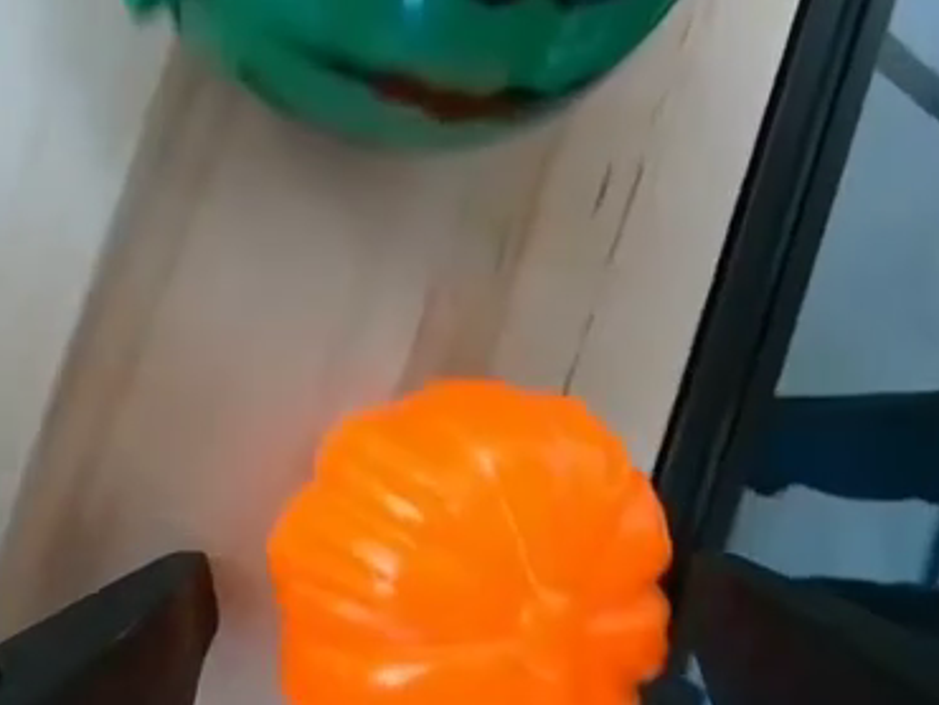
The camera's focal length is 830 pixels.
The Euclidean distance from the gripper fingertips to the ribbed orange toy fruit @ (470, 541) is 0.8 inches.
